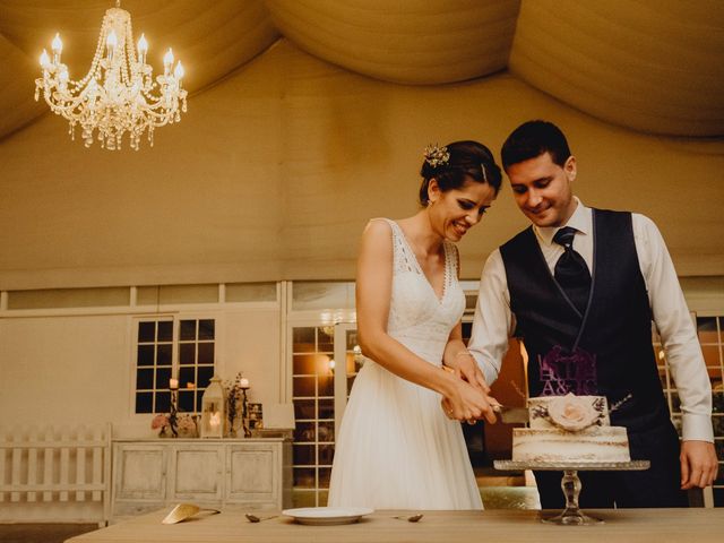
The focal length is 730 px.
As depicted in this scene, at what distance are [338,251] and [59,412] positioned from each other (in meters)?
3.30

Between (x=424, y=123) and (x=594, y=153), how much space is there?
5.62 ft

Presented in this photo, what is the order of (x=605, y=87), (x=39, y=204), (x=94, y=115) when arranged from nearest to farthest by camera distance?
1. (x=94, y=115)
2. (x=605, y=87)
3. (x=39, y=204)

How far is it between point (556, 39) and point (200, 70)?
3522 millimetres

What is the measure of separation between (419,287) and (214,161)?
5803 mm

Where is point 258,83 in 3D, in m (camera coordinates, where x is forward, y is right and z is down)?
(7.91, -1.12, -2.03)

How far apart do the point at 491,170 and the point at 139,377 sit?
608 cm

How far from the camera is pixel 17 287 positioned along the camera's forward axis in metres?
7.62

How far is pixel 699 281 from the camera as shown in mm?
7102

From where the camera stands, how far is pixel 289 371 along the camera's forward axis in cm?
730

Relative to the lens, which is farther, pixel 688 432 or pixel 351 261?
pixel 351 261

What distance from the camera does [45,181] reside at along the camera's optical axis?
25.6ft

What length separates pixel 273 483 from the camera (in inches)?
258

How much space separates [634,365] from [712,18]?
3.78 metres

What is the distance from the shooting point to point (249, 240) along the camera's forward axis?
7547 mm

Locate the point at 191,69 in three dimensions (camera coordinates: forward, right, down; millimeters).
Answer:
(7348, -1704, -2021)

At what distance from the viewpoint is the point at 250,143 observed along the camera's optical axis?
774 centimetres

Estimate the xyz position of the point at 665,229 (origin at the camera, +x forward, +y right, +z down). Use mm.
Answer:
(7023, 2905, -406)

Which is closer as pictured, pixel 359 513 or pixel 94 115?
pixel 359 513

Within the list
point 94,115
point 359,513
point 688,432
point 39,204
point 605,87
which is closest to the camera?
point 359,513

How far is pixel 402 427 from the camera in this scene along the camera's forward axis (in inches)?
87.9

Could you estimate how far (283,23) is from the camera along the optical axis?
7461 millimetres
